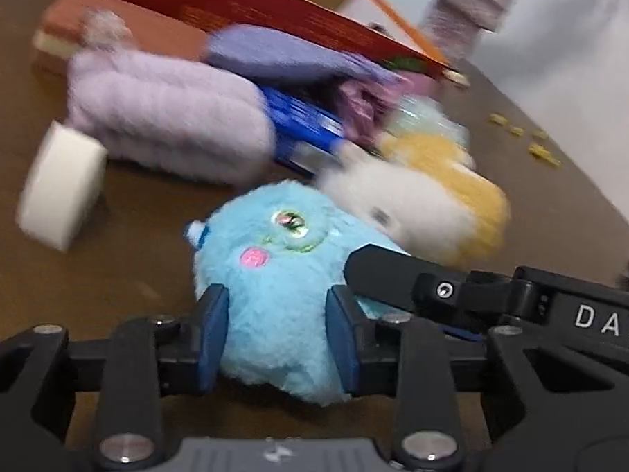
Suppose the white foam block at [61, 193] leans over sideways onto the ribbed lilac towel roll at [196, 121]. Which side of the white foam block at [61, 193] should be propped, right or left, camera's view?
right
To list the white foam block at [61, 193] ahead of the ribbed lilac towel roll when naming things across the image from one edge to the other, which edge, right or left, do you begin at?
left
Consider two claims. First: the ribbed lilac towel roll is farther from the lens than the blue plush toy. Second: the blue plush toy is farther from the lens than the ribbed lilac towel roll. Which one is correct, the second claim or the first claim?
the first claim
